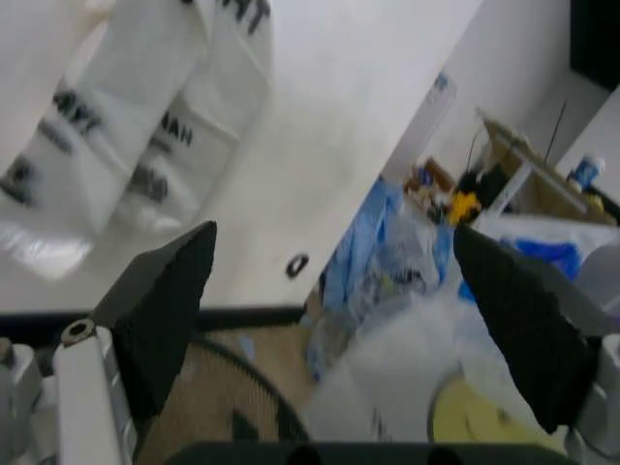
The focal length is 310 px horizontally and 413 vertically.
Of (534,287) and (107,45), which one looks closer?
(534,287)

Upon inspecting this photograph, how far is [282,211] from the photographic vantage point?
0.59 m

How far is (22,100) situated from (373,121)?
508 millimetres

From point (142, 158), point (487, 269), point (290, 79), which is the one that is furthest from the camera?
point (290, 79)

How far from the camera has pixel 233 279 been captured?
23.82 inches

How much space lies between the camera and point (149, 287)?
0.271 ft

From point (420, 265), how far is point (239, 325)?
546 mm

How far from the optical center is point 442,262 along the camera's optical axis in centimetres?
90.9

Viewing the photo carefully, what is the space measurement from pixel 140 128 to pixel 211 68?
9.6 centimetres

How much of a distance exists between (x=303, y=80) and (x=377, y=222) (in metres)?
0.60

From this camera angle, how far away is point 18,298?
0.38 m

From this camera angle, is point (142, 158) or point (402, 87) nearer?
point (142, 158)

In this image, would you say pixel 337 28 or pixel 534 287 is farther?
pixel 337 28

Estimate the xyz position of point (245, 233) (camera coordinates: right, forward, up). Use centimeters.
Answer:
(-11.4, 55.8, -0.2)

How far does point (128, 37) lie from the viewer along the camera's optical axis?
269 mm

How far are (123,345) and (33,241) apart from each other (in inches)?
11.71

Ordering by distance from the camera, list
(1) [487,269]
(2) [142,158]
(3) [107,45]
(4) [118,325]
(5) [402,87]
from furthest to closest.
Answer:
(5) [402,87]
(2) [142,158]
(3) [107,45]
(1) [487,269]
(4) [118,325]

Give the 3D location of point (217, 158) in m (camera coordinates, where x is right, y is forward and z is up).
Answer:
(-0.124, 0.422, 0.075)

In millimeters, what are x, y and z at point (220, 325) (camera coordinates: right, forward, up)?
(-182, 640, -142)

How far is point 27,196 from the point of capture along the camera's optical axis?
0.27 meters

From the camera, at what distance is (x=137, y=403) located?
80mm

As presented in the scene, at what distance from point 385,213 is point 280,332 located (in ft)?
1.61

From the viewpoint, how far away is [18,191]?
264mm
